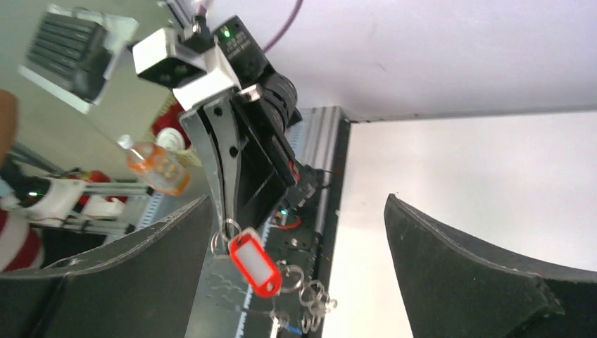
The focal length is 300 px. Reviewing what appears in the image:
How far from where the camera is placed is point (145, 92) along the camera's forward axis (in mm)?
1261

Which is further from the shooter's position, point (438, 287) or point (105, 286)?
point (438, 287)

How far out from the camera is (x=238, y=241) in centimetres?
22.2

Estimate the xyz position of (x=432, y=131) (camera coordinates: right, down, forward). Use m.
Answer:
(0.307, -0.088, 0.707)

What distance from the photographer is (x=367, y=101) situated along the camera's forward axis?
80.3 centimetres

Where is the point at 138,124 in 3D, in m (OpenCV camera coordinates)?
(-0.706, -0.191, 1.310)

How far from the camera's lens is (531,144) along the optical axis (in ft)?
2.029

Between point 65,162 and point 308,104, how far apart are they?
1714mm

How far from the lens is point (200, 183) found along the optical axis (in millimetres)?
822

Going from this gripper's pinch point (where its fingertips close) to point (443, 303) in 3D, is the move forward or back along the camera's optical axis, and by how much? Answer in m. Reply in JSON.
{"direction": "back", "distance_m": 0.062}

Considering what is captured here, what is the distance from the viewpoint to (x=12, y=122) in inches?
27.86

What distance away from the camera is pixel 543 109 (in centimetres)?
70.1

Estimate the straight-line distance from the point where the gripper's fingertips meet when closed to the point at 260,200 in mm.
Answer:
111

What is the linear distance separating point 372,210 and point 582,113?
479 mm

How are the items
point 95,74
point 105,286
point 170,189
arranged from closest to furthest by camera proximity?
point 105,286, point 95,74, point 170,189

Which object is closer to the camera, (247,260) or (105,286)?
(105,286)

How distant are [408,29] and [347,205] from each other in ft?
1.279

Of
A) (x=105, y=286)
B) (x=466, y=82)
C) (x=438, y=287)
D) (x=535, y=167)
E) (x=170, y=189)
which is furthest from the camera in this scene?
(x=170, y=189)

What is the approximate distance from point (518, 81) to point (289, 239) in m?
0.614

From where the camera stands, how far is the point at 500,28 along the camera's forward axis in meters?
0.581

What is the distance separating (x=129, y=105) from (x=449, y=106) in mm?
1281

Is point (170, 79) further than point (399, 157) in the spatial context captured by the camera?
No

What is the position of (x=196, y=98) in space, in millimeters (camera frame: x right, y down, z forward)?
(-88, -59, 255)

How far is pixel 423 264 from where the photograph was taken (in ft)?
0.334

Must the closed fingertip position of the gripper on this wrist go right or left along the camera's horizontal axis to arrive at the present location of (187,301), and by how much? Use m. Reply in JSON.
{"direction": "left", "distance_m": 0.042}

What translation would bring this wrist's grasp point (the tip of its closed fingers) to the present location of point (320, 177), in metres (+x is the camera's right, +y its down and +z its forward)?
(0.048, 0.004, 0.570)

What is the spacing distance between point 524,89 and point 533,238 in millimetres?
354
